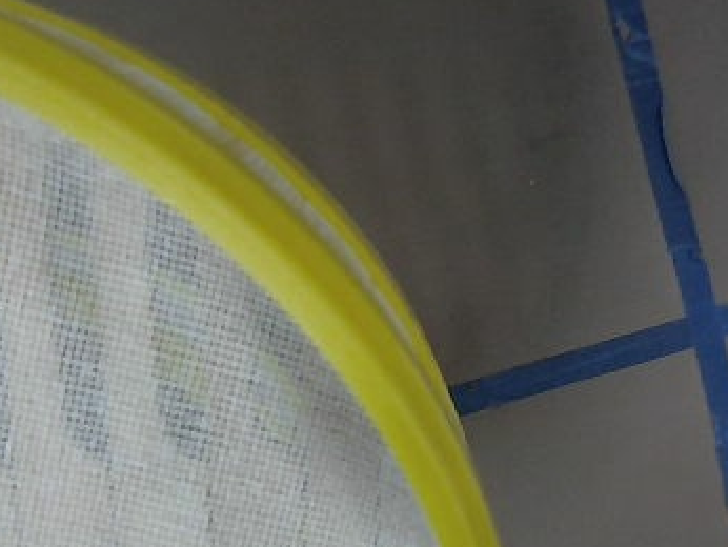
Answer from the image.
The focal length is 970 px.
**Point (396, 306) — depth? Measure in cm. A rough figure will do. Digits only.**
14

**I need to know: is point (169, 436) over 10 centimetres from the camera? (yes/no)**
yes

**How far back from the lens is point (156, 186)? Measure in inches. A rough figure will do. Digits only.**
5

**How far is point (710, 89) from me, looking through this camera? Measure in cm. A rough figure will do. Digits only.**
28

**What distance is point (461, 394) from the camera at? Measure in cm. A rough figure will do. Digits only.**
29

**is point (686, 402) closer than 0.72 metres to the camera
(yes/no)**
yes

